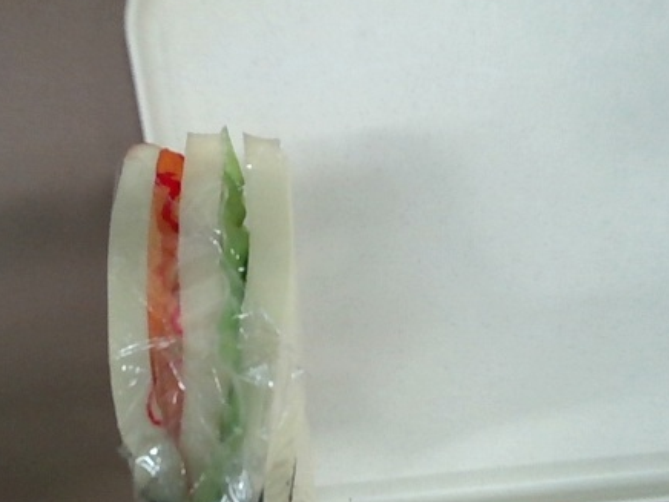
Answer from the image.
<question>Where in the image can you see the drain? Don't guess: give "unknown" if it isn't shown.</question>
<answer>unknown</answer>
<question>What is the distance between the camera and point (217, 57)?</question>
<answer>About 24.7 cm.</answer>
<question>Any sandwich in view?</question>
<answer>Yep.</answer>
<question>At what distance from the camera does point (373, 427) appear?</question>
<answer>About 28.4 cm.</answer>
